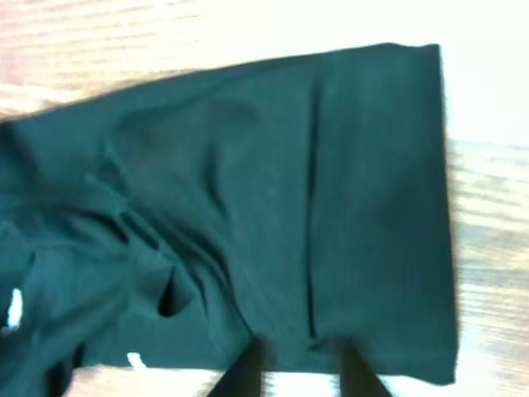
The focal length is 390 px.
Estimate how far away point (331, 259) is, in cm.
24.1
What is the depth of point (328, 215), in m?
0.235
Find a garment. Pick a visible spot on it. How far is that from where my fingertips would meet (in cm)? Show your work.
Where the fingertips would meet: at (298, 354), depth ≈ 9.5 cm
Garment: at (197, 212), depth ≈ 25.7 cm
Forward = object depth - fingertip depth = 25.7 - 9.5 = 16.2 cm
Right of the fingertips ≈ -6.7 cm
Down from the fingertips ≈ -3.4 cm
Straight-line distance = √(forward² + right² + down²) = √(16.2² + (-6.7)² + (-3.4)²) = 17.9 cm
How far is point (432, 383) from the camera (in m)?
0.250
